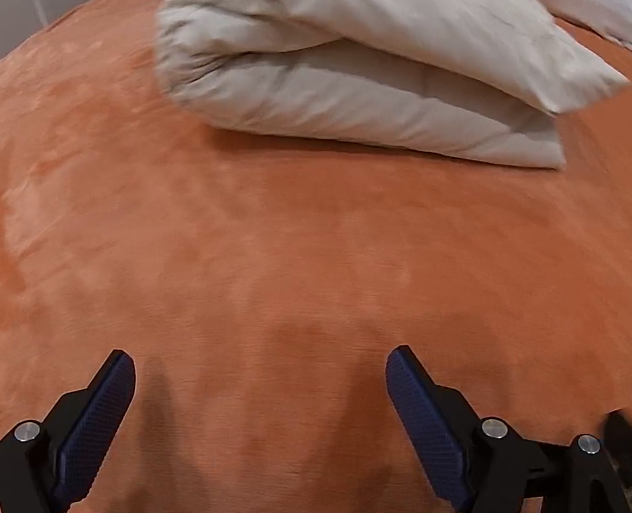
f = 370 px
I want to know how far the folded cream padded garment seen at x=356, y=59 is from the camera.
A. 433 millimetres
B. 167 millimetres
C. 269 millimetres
B.

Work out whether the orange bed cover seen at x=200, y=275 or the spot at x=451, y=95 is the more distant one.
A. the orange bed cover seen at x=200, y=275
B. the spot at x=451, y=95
B.

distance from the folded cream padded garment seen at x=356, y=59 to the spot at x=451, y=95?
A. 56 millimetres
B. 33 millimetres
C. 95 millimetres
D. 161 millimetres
A.

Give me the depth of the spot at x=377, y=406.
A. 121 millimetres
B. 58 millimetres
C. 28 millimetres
A.

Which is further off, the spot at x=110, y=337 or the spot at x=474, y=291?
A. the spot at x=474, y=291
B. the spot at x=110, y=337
A.

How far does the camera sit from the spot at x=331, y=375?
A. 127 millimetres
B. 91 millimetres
A.

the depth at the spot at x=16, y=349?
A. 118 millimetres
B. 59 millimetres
A.

